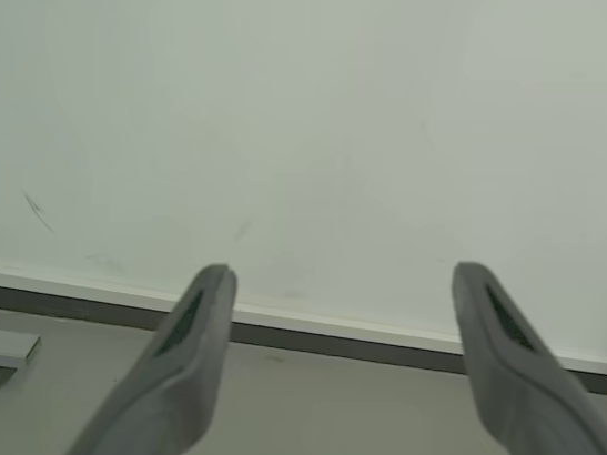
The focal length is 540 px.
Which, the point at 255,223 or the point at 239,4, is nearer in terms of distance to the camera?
the point at 239,4

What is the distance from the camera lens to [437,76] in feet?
1.998

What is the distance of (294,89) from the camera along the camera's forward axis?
0.625 meters

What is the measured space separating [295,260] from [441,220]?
20.3 centimetres

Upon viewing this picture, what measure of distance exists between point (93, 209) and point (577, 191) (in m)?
0.625

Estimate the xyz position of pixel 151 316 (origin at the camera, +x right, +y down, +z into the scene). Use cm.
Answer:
(-22.3, 13.2, 80.3)

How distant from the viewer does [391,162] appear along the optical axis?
0.664m

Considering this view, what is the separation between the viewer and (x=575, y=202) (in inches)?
26.65

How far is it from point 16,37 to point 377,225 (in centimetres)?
47.9

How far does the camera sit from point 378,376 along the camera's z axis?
0.802 metres

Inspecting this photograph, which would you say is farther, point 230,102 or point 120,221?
point 120,221

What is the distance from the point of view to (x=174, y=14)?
59.2cm

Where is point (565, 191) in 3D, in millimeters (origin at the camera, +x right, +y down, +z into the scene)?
(334, -46, 670)

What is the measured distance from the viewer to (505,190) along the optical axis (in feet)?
2.213

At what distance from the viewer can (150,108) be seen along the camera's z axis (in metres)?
0.646

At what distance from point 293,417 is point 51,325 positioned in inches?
14.75

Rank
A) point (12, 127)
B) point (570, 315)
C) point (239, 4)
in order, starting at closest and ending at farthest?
1. point (239, 4)
2. point (12, 127)
3. point (570, 315)

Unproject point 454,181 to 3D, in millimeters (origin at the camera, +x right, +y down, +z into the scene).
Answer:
(191, -58, 672)

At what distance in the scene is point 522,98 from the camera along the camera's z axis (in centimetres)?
61.5

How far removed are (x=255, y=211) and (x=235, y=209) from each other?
0.085 ft

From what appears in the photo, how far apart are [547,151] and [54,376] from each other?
69.2 centimetres

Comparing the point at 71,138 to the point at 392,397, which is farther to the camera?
the point at 392,397

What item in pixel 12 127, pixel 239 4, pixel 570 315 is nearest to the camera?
pixel 239 4
